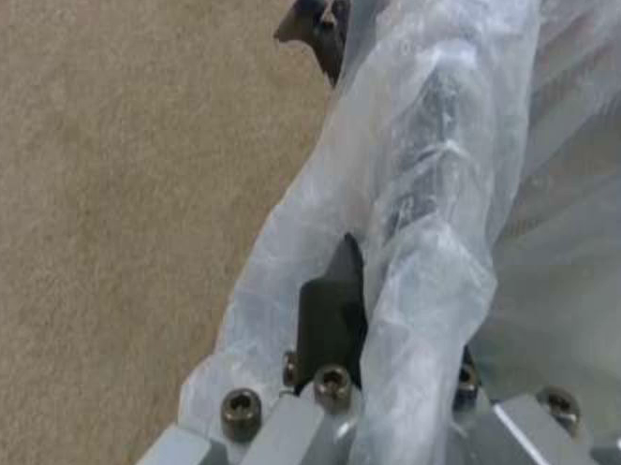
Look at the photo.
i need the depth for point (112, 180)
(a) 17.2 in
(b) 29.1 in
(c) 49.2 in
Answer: (a)
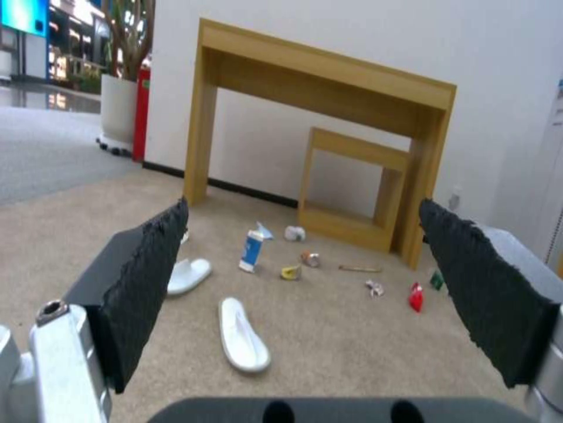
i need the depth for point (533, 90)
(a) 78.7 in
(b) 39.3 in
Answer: (a)
